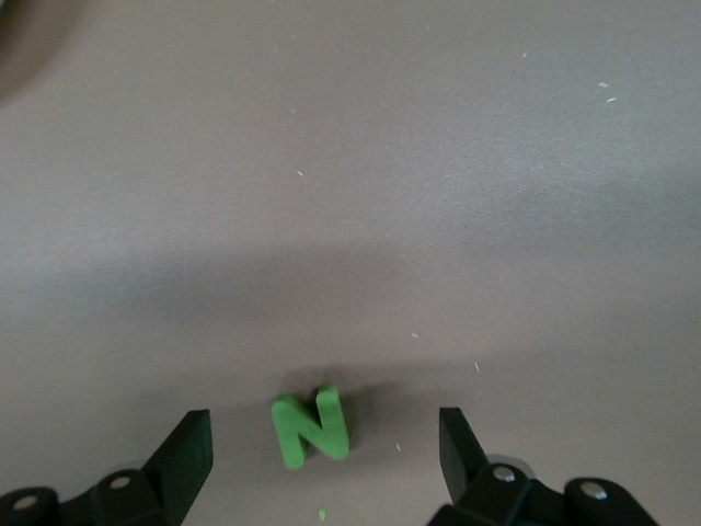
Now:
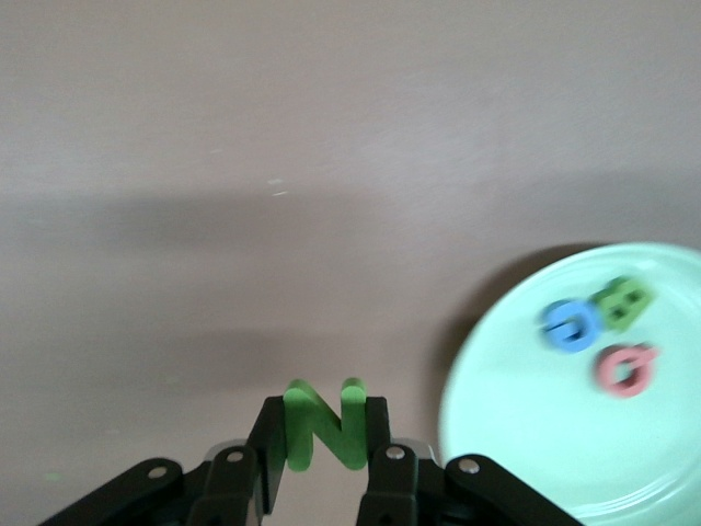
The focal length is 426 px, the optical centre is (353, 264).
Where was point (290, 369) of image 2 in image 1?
[648, 336]
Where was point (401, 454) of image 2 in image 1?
on the gripper
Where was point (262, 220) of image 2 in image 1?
[600, 137]
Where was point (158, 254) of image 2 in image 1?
[467, 198]
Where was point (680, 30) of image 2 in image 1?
out of view
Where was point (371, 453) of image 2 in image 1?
on the gripper
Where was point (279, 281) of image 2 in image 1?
[628, 215]
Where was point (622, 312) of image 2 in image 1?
out of view
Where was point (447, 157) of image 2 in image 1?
out of view
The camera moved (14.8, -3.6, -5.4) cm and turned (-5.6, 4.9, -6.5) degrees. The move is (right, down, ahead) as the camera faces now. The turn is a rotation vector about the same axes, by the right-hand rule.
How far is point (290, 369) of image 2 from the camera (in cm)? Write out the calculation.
In image 1: (648, 336)
Lens distortion: small
With the camera's turn undone = (648, 336) rotated by (5.6, -4.9, 6.5) degrees = (586, 320)
Disparity in x = 586 − 290 = 296 px
Pixels from centre = 586 − 353 = 233 px
Depth = (focal length × move right − pixels from centre × move ahead) / disparity = (426 × 14.8 − 233 × (-5.4)) / 296 = (6304.8 − (-1258.2)) / 296 = 7563 / 296 = 25.6 cm
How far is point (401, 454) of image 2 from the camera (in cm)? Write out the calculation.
In image 1: it moves with the camera, so can't triangulate
Depth ≈ 11.5 cm
